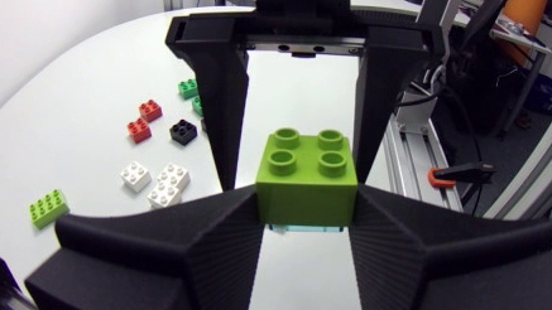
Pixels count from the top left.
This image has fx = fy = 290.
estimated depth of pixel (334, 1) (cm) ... 13
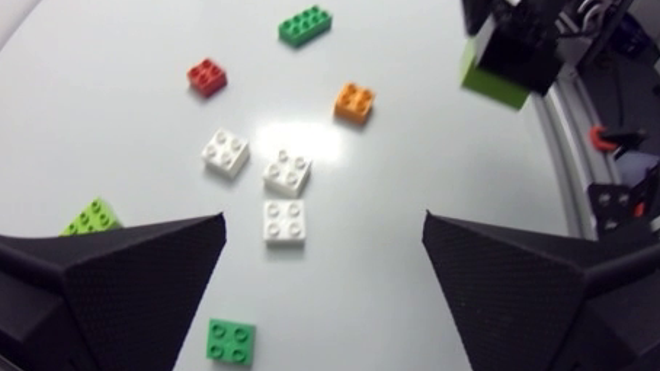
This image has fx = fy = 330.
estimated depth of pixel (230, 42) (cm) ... 36
